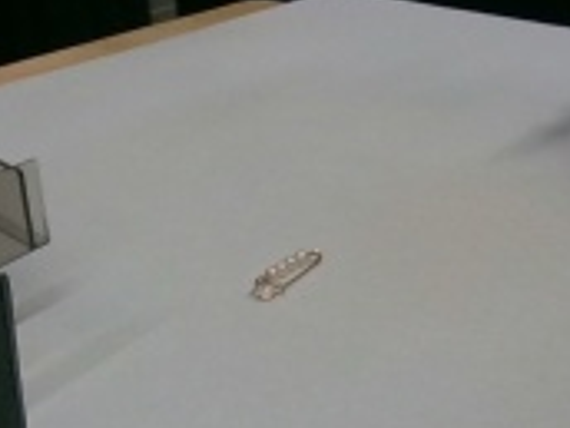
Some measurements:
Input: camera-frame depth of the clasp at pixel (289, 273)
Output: 28.5 centimetres.
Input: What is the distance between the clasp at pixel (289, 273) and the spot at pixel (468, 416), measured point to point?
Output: 9.6 centimetres.
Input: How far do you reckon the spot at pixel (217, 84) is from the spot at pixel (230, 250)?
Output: 21.2 centimetres.
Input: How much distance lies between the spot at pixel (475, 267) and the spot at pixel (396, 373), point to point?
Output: 7.7 centimetres.
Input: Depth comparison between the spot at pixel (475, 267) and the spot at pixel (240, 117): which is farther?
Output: The spot at pixel (240, 117).
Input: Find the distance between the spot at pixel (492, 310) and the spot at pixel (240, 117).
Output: 22.2 centimetres.
